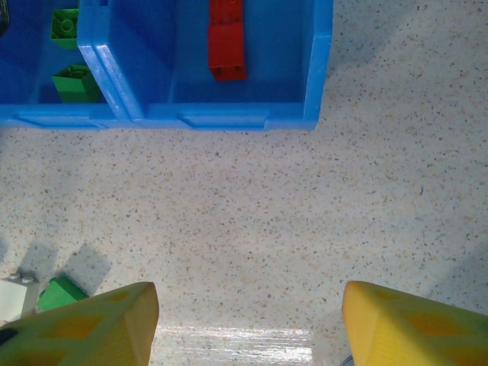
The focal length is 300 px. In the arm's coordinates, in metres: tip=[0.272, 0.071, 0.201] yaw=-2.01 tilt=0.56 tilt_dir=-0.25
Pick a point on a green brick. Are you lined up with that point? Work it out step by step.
Green brick: pixel (62, 293)
Where the gripper would land: (272, 240)
Offset right in the image: about -0.207 m
Offset up in the image: about -0.050 m
Image right, in the arm's axes = (cos(yaw), sin(yaw)) = (cos(-2.01), sin(-2.01)) = (-0.425, -0.905)
Image up, in the arm's axes = (-sin(yaw), cos(yaw)) = (0.905, -0.425)
Move = offset right * image right + offset up * image up = -0.207 * (-0.425, -0.905) + (-0.050) * (0.905, -0.425) = (0.043, 0.209) m
Target = tip + move = (0.272, 0.071) + (0.043, 0.209) = (0.315, 0.280) m
Length of the move = sqrt(0.043^2 + 0.209^2) = 0.213 m
Lined up (within 0.02 m)? 0.213 >= 0.02, so no
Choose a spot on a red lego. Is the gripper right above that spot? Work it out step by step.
Red lego: pixel (226, 30)
Where the gripper would land: (272, 240)
Offset right in the image: about -0.035 m
Offset up in the image: about 0.188 m
Image right, in the arm's axes = (cos(yaw), sin(yaw)) = (cos(-2.01), sin(-2.01)) = (-0.425, -0.905)
Image up, in the arm's axes = (-sin(yaw), cos(yaw)) = (0.905, -0.425)
Move = offset right * image right + offset up * image up = -0.035 * (-0.425, -0.905) + 0.188 * (0.905, -0.425) = (0.185, -0.048) m
Target = tip + move = (0.272, 0.071) + (0.185, -0.048) = (0.457, 0.023) m
Length of the move = sqrt(0.185^2 + (-0.048)^2) = 0.191 m
Lined up (within 0.02 m)? 0.191 >= 0.02, so no
